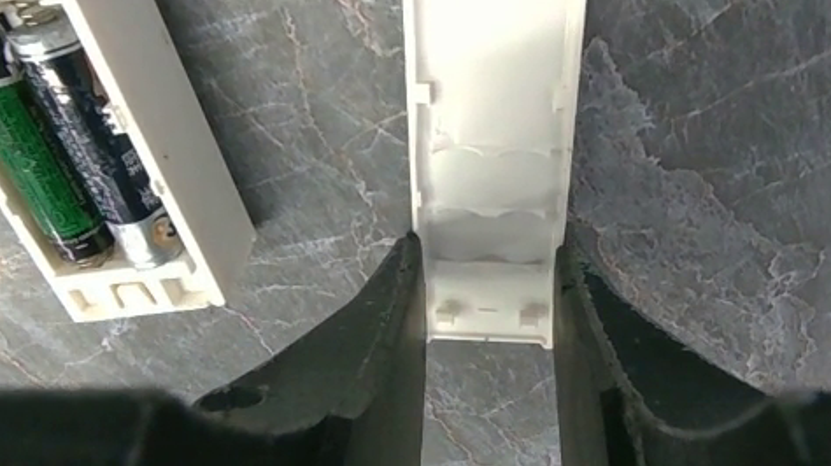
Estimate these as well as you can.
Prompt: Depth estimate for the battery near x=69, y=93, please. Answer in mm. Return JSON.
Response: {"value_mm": 109}

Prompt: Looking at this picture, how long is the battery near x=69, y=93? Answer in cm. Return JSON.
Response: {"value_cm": 4.3}

